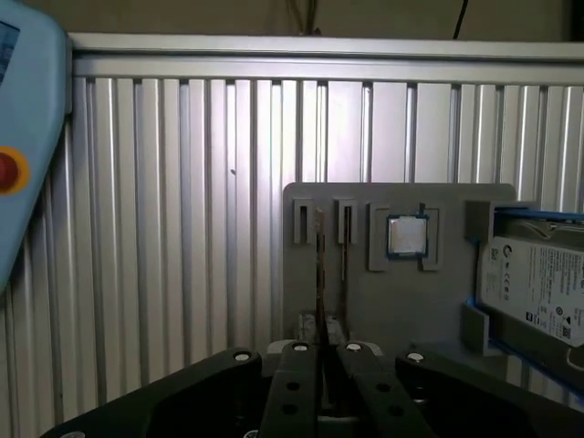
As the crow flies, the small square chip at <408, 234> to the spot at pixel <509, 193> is 10.2 cm.
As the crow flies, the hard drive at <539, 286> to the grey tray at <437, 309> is 9.5 cm.
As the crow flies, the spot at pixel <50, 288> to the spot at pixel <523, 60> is 46.6 cm.
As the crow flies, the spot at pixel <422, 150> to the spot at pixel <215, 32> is 21.6 cm.
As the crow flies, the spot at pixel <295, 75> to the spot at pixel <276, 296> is 19.4 cm.
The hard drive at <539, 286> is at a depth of 24.1 cm.
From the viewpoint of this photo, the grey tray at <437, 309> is 32.1 cm away.
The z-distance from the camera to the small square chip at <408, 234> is 30.4 cm.
